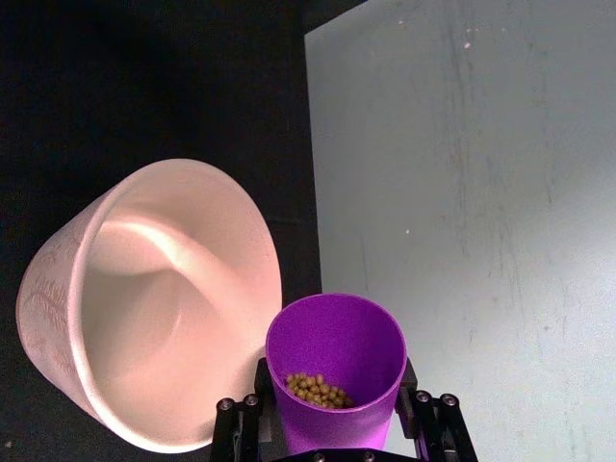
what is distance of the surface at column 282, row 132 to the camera ~413mm
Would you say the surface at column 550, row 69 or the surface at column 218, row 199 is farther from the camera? the surface at column 550, row 69
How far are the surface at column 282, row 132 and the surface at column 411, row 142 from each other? ~377mm
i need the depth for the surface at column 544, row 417 ~594mm
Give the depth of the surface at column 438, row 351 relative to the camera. ~674mm
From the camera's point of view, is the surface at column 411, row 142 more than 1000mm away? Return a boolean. false
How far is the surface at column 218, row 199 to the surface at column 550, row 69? ~648mm
